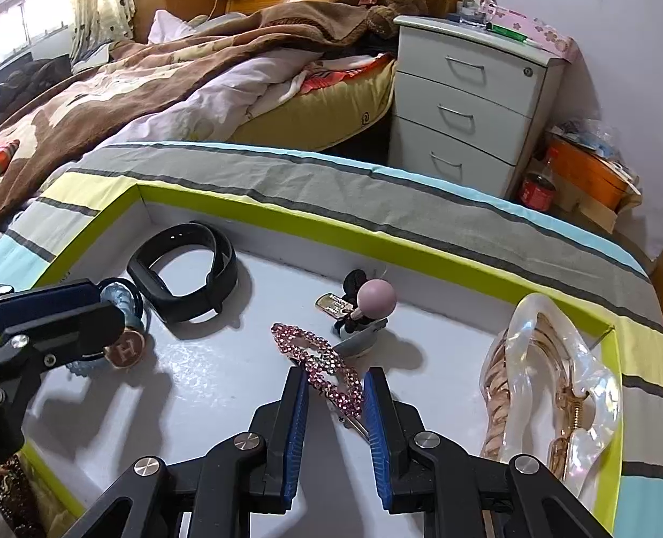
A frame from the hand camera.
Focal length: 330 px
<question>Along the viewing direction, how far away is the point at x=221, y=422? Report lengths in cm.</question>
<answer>11.4 cm</answer>
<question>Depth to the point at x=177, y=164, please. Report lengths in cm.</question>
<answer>24.7 cm</answer>
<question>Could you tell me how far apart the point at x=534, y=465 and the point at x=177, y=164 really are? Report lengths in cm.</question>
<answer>29.5 cm</answer>
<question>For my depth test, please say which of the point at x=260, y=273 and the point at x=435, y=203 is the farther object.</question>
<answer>The point at x=435, y=203</answer>
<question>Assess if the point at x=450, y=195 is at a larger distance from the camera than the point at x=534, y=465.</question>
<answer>Yes</answer>
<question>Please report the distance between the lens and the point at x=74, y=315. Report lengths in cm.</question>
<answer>9.3 cm</answer>
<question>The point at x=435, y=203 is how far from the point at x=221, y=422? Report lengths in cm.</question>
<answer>17.9 cm</answer>
